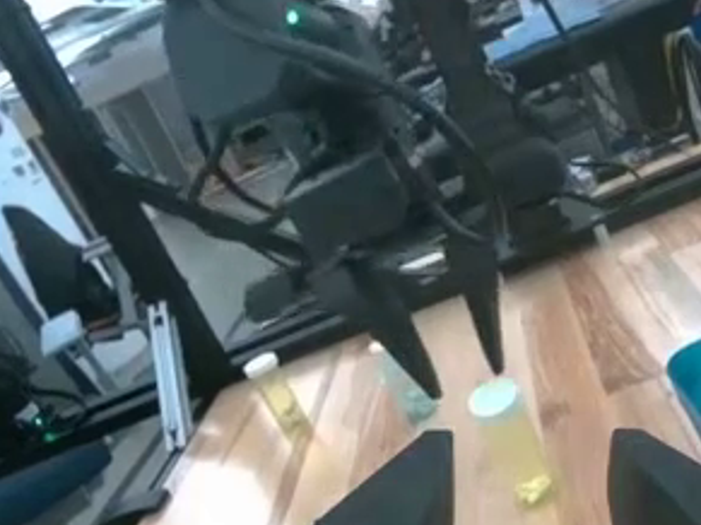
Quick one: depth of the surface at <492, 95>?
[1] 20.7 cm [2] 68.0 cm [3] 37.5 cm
2
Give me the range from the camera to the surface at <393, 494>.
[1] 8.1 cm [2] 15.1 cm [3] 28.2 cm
1
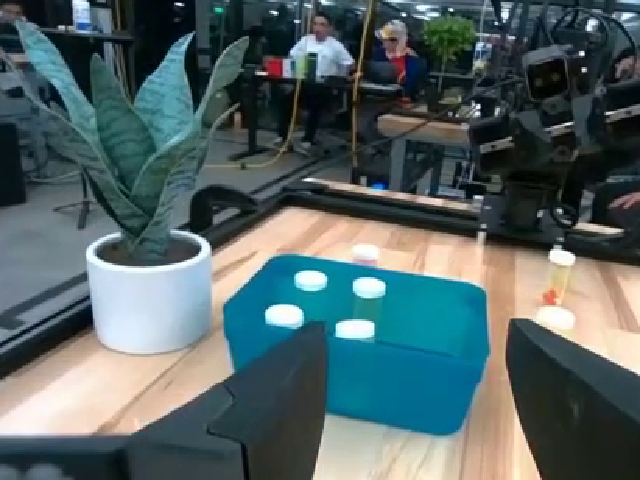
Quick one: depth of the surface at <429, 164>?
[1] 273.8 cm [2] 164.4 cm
1
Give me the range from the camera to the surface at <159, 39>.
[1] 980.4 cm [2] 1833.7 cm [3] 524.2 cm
3
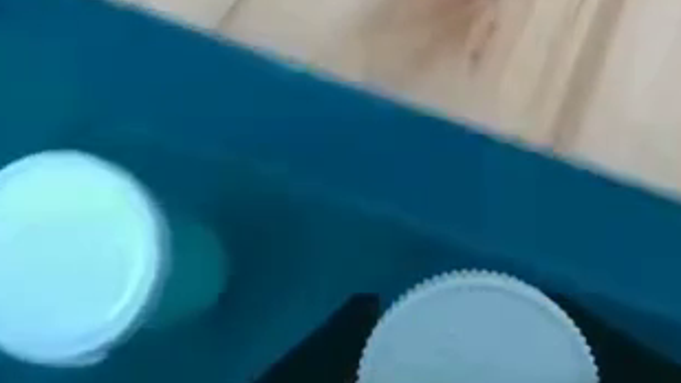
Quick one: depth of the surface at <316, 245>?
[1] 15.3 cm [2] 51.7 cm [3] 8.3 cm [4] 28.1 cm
1
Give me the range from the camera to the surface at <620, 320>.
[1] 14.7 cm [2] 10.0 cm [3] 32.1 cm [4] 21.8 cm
1
